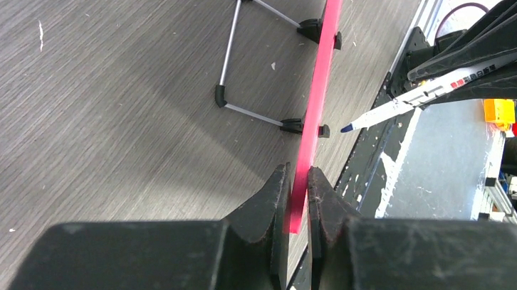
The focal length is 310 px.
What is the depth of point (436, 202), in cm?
67.4
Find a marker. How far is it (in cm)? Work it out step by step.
Position in the image: (453, 79)
Edges: (342, 132), (516, 51)
Size in the image = √((516 − 342)² + (132 − 51)²) = 192 px
Actual size ≈ 10.6 cm
Distance from the camera = focal length × actual size ÷ size in the image = 310 × 10.6 ÷ 192 = 17.1 cm
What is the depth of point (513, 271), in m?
0.031
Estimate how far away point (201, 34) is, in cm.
35.2
